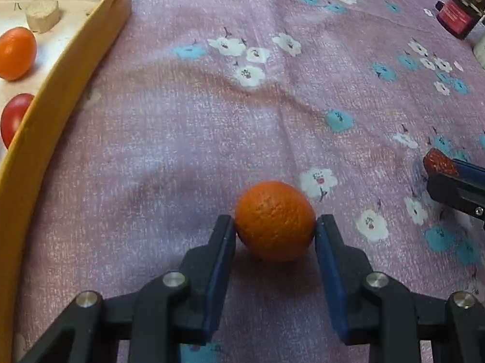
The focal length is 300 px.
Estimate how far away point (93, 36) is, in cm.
13.9
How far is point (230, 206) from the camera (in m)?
0.140
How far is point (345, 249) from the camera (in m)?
0.094
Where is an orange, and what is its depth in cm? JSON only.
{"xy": [274, 215], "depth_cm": 11.2}
